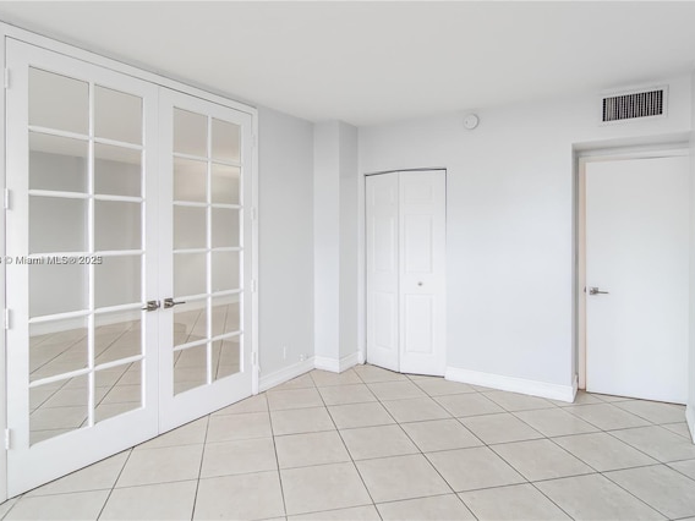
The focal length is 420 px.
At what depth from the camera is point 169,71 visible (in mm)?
3004

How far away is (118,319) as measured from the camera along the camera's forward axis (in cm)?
278

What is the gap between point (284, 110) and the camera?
4.01 meters

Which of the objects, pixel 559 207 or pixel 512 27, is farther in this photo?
pixel 559 207

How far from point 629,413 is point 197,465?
10.8 feet

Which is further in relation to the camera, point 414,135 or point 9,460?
point 414,135

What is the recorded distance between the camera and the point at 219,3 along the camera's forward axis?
2147 mm

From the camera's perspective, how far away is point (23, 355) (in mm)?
2310

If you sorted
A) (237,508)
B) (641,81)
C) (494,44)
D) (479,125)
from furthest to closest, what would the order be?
(479,125)
(641,81)
(494,44)
(237,508)

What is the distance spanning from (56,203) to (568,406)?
161 inches

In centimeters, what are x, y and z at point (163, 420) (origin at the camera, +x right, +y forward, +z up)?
(-134, 302, -116)

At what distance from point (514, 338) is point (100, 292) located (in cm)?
340

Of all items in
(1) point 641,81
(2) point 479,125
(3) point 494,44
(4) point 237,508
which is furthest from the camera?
(2) point 479,125

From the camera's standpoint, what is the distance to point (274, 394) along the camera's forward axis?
151 inches

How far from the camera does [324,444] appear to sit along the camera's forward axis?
9.54 feet

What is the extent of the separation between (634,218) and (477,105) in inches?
65.4

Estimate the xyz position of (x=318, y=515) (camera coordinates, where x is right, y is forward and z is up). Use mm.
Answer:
(-149, 2153, -1305)

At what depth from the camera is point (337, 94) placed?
11.7ft

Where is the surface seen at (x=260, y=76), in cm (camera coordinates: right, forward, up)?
(-66, 314, 138)

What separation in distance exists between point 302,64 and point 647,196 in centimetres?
304

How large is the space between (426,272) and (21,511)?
3.56 metres

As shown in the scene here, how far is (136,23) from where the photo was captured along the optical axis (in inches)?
91.9

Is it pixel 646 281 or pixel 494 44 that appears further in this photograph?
pixel 646 281
